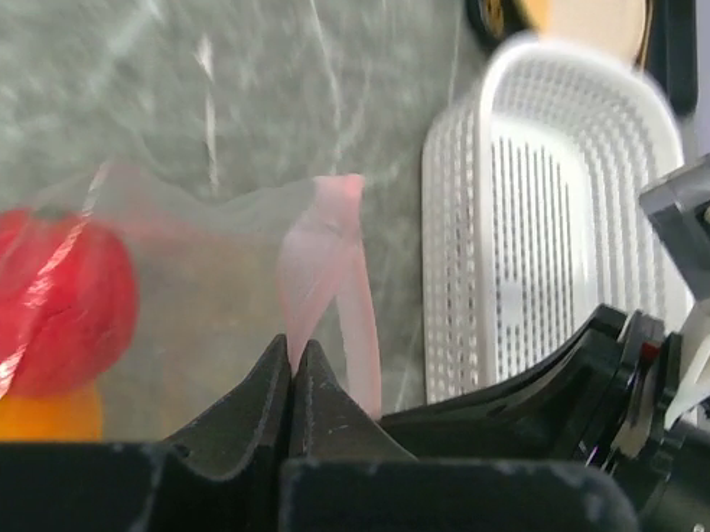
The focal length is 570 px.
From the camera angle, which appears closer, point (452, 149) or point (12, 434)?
point (12, 434)

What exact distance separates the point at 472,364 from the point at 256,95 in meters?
0.21

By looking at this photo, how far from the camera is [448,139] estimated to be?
1.246 ft

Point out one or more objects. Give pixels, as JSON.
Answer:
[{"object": "pale pink zipper strip", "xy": [328, 257]}]

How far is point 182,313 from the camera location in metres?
0.32

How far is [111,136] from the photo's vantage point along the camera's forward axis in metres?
0.30

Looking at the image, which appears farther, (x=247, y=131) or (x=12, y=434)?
(x=247, y=131)

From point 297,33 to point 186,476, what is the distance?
1.249 ft

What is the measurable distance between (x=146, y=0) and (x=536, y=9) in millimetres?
341

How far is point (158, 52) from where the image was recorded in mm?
324

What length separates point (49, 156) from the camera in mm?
286

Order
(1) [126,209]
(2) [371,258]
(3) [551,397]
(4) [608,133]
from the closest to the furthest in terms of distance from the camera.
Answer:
(3) [551,397] → (1) [126,209] → (2) [371,258] → (4) [608,133]

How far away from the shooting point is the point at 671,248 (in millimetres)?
165

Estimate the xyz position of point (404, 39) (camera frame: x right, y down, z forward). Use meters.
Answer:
(0.037, -0.170, 0.432)

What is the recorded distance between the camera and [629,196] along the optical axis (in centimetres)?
50.0

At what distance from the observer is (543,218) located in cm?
50.4

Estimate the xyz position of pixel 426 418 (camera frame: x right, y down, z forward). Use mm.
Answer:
(28, 61, 226)

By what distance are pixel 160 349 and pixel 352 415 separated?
243 millimetres
